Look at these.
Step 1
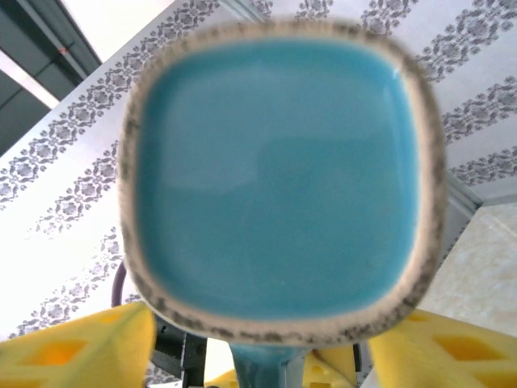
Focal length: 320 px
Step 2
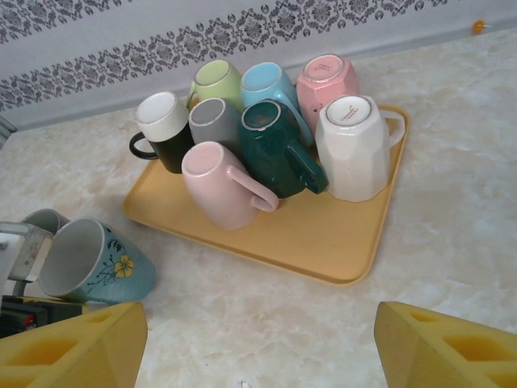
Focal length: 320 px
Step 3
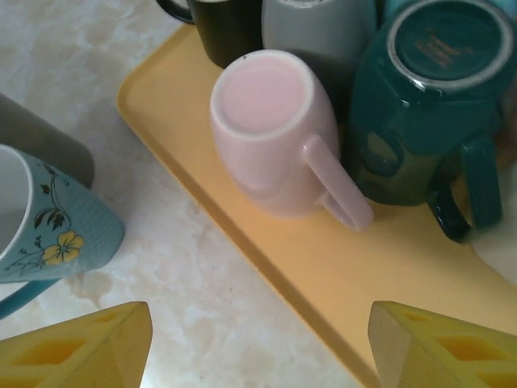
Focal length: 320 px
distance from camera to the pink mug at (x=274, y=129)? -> About 14.8 centimetres
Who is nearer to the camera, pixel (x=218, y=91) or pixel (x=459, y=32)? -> Pixel (x=459, y=32)
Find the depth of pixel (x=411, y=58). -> About 13.3 centimetres
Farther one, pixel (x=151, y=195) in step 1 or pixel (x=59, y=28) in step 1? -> Pixel (x=59, y=28) in step 1
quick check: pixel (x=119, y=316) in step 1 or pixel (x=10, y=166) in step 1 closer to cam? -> Pixel (x=119, y=316) in step 1
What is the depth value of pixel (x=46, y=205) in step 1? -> About 71.1 centimetres
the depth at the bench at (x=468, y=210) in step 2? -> About 34.6 centimetres
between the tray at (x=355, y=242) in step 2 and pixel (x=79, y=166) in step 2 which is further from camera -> Pixel (x=79, y=166) in step 2
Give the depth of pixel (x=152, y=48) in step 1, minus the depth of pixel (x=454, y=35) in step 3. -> 66.2 centimetres
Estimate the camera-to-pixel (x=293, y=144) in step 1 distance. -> About 6.8 centimetres
